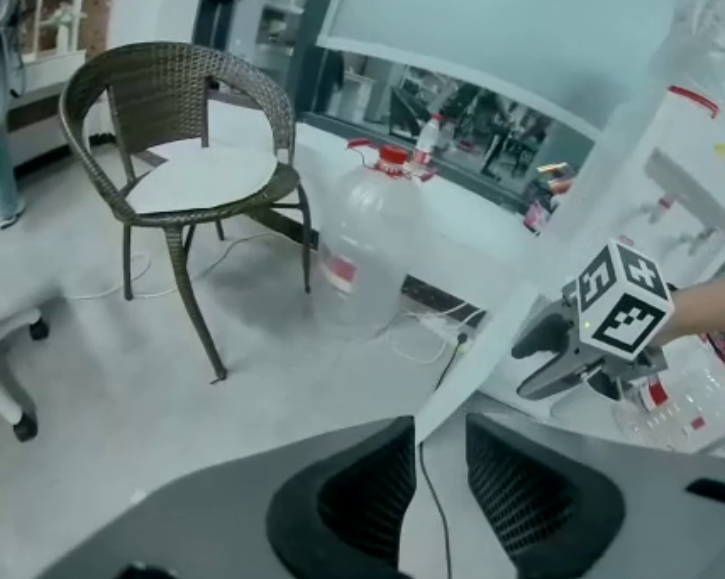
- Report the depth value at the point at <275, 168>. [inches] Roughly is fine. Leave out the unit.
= 24
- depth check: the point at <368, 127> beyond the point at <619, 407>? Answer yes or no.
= yes
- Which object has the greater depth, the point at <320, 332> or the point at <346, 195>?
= point at <320, 332>
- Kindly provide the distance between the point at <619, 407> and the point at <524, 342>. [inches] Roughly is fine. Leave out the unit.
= 38
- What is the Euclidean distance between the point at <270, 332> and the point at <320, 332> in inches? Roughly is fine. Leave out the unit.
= 6
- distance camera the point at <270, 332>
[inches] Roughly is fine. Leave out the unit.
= 30
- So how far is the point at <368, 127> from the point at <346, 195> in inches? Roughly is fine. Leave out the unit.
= 30
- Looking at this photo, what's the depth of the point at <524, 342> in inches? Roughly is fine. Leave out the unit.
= 11
